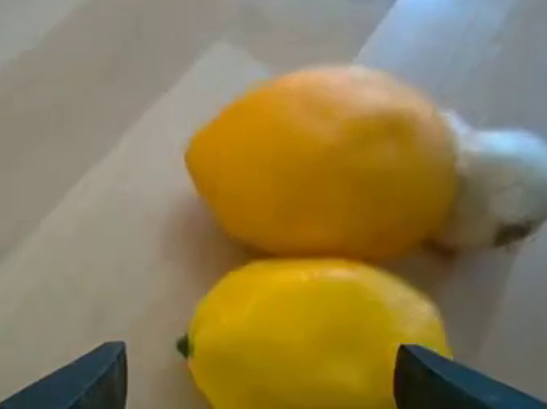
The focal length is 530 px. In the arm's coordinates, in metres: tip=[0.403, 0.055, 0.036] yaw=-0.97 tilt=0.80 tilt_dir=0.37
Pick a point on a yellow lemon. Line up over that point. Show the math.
Yellow lemon: pixel (314, 353)
Going straight down, the gripper lands at: (232, 380)
Offset right in the image ≈ 0.016 m
Offset up in the image ≈ 0.005 m
Image right, in the arm's axes = (cos(yaw), sin(yaw)) = (cos(-0.97), sin(-0.97)) = (0.565, -0.825)
Image up, in the arm's axes = (-sin(yaw), cos(yaw)) = (0.825, 0.565)
Move = offset right × image right + offset up × image up = 0.016 × (0.565, -0.825) + 0.005 × (0.825, 0.565) = (0.013, -0.010) m
Target = tip + move = (0.403, 0.055) + (0.013, -0.010) = (0.416, 0.045) m
Length of the move = √(0.013² + (-0.010)²) = 0.016 m
Lined up to begin with (within 0.02 m)? 0.016 < 0.02, so yes
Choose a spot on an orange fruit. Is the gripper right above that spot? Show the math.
Orange fruit: pixel (326, 159)
Going straight down, the gripper lands at: (232, 380)
Offset right in the image ≈ 0.020 m
Offset up in the image ≈ 0.052 m
Image right, in the arm's axes = (cos(yaw), sin(yaw)) = (cos(-0.97), sin(-0.97)) = (0.565, -0.825)
Image up, in the arm's axes = (-sin(yaw), cos(yaw)) = (0.825, 0.565)
Move = offset right × image right + offset up × image up = 0.020 × (0.565, -0.825) + 0.052 × (0.825, 0.565) = (0.054, 0.013) m
Target = tip + move = (0.403, 0.055) + (0.054, 0.013) = (0.457, 0.068) m
Length of the move = √(0.054² + 0.013²) = 0.056 m
Lined up (within 0.02 m)? 0.056 ≥ 0.02, so no
